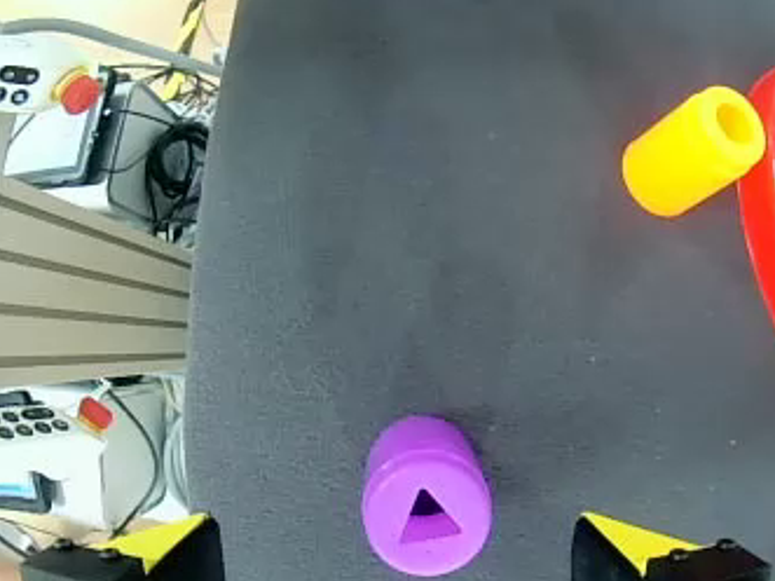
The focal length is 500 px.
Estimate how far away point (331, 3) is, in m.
0.165
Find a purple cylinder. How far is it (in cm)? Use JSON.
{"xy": [427, 495], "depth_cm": 11.4}
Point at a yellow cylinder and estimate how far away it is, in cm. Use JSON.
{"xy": [708, 141], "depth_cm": 11.3}
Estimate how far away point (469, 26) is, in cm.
16.4
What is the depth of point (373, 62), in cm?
16.5
